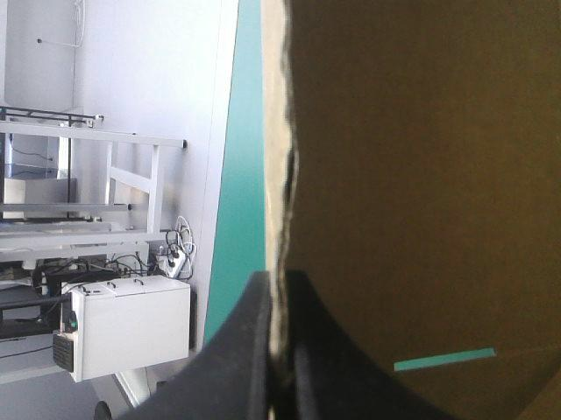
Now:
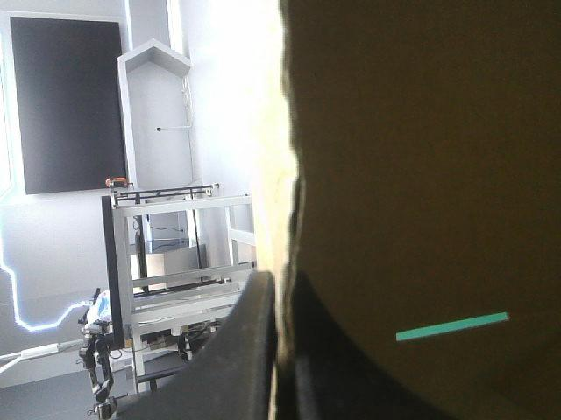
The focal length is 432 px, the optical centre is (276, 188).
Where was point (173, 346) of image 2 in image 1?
[23, 279]
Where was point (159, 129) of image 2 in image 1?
[39, 40]
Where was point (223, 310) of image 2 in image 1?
[89, 248]
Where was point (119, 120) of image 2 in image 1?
out of view
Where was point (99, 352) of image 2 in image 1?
out of view
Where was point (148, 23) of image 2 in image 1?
out of view
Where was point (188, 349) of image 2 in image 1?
[45, 283]
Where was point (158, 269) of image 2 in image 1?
[17, 197]
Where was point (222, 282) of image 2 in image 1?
[91, 220]
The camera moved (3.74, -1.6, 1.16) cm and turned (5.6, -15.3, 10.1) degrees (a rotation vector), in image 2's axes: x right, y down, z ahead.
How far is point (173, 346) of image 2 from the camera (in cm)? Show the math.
Same point in image 1: (23, 279)
Lens distortion: small
Corrected for the turn = (23, 279) rotated by (-5.6, 15.3, -10.1) degrees = (176, 343)
Shift in x = 176 − 173 = 3 px, too small to triangulate
Depth ≈ 279.9 cm
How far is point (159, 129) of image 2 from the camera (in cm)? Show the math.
Same point in image 1: (39, 40)
Lens distortion: small
Corrected for the turn = (39, 40) rotated by (-5.6, 15.3, -10.1) degrees = (160, 127)
Shift in y = 127 − 129 = -2 px, too small to triangulate
Depth ≈ 464.8 cm
